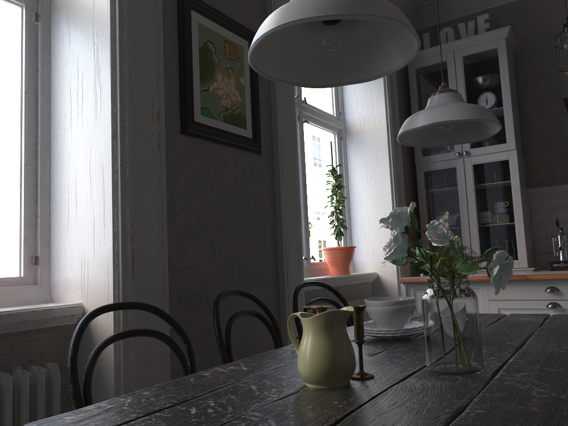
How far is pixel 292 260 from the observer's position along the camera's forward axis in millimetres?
2497

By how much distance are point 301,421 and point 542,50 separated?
4143 mm

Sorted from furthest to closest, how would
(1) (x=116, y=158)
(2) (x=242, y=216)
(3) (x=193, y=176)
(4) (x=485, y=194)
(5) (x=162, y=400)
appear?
1. (4) (x=485, y=194)
2. (2) (x=242, y=216)
3. (3) (x=193, y=176)
4. (1) (x=116, y=158)
5. (5) (x=162, y=400)

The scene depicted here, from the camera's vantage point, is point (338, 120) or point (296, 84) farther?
point (338, 120)

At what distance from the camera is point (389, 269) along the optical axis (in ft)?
12.4

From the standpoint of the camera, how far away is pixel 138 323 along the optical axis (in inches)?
65.7

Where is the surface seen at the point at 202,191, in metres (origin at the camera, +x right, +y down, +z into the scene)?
(-0.43, -0.09, 2.03)

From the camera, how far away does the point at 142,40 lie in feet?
5.91

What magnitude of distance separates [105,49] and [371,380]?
142 centimetres

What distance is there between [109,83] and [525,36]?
368 cm

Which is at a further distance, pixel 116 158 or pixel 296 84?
pixel 116 158

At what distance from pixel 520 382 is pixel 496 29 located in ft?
11.5

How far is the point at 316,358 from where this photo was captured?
3.52 ft

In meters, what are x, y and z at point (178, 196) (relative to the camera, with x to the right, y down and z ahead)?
(-0.49, -0.06, 1.92)

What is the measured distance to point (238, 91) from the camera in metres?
2.29

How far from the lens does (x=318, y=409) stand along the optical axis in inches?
36.6

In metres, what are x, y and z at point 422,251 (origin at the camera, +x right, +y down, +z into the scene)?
(0.30, 0.10, 1.28)

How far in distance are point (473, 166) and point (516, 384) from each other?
312 centimetres

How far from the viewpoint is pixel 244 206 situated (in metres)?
2.26

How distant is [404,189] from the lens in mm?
4073

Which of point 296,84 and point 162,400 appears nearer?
point 162,400

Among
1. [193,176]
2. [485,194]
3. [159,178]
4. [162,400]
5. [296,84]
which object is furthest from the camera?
[485,194]

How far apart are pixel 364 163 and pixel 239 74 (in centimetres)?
183
